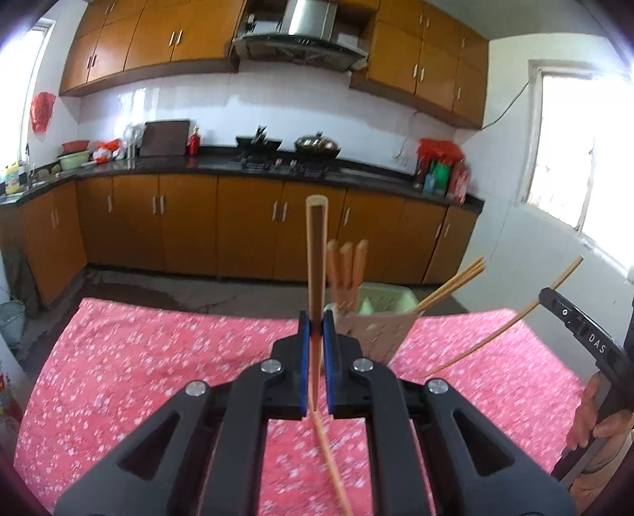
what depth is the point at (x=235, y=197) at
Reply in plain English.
The point at (x=235, y=197) lies at roughly 131.9 centimetres from the camera.
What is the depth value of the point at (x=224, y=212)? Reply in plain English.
In camera coordinates, the point at (x=224, y=212) has a depth of 134.5 centimetres.
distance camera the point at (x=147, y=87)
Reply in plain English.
The distance from the camera to the point at (x=147, y=87) is 126.1 centimetres.
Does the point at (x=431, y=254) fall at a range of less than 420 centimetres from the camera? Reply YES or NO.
YES
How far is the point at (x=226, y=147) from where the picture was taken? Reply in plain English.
The range from the camera to the point at (x=226, y=147) is 164.2 centimetres.
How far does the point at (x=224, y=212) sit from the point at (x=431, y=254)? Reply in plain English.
The 3D distance between the point at (x=431, y=254) and the point at (x=224, y=212) comes to 151.2 centimetres.
